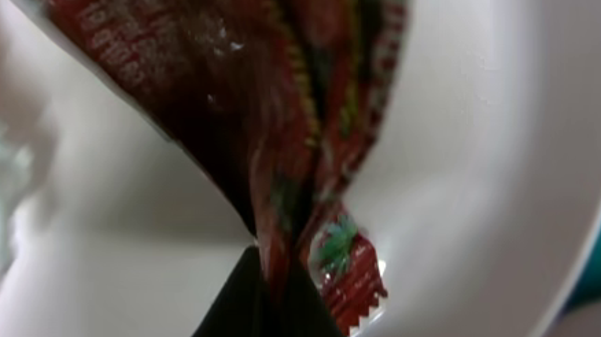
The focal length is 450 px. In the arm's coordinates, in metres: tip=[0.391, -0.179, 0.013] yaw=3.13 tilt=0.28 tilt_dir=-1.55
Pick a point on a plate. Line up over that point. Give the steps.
Plate: at (479, 197)
Going straight down, the gripper lands at: (268, 242)
Error right in the picture ~ 0.049 m
Error up in the picture ~ 0.012 m
Picture right, in the arm's axes = (cos(yaw), sin(yaw)) = (cos(3.13), sin(3.13)) = (-1.000, 0.012)
Picture up, in the arm's axes = (-sin(yaw), cos(yaw)) = (-0.012, -1.000)
Move = error right * picture right + error up * picture up = 0.049 * (-1.000, 0.012) + 0.012 * (-0.012, -1.000) = (-0.049, -0.011) m
Target = tip + move = (0.391, -0.179) + (-0.049, -0.011) = (0.342, -0.190) m
Distance to move = sqrt((-0.049)**2 + (-0.011)**2) = 0.050 m
Lined up before moving (within 0.02 m)? 0.050 >= 0.02, so no
